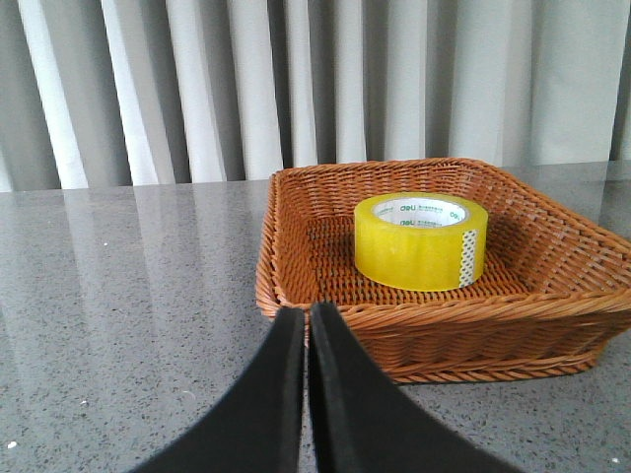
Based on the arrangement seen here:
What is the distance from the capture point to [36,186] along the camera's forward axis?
31.84 inches

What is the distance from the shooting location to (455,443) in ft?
0.205

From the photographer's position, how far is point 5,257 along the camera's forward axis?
0.530 meters

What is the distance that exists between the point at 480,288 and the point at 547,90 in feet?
1.657

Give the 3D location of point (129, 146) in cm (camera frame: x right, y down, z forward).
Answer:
(-29.3, -10.8, 76.5)

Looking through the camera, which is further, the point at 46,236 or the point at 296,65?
the point at 296,65

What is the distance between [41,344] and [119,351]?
0.067 m

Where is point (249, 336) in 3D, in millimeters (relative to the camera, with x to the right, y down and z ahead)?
(-49, 90, 358)

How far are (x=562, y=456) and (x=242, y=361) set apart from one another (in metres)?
0.197

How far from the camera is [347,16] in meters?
0.713

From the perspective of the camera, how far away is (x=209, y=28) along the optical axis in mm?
726

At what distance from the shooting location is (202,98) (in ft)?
2.431

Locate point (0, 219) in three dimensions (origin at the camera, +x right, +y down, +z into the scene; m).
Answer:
(-0.427, 0.006, 0.659)

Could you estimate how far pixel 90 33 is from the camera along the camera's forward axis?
28.75 inches

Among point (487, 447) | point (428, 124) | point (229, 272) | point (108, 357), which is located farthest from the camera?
point (428, 124)

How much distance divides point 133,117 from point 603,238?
2.130 feet

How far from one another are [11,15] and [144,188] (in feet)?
1.034

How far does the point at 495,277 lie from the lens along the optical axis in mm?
412

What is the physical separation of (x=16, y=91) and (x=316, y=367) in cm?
84.1

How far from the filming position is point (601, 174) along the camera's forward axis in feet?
2.346

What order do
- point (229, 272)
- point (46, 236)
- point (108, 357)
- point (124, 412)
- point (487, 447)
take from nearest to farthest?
point (487, 447), point (124, 412), point (108, 357), point (229, 272), point (46, 236)

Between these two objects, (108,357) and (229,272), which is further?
(229,272)

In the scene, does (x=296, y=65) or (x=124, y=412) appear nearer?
(x=124, y=412)
